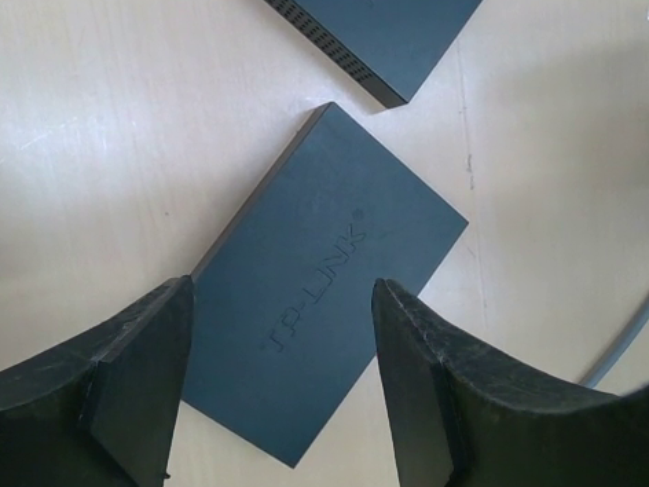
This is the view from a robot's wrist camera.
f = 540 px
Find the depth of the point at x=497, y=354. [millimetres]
The depth is 92 millimetres.
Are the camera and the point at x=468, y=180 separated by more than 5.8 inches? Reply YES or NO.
YES
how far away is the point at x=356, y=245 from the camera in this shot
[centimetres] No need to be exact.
I'd estimate 27 centimetres.
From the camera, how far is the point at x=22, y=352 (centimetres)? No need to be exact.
Its depth is about 25 centimetres.
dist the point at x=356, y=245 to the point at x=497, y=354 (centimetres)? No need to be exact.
Somewhere around 18 centimetres.
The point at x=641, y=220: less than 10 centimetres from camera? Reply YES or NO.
NO
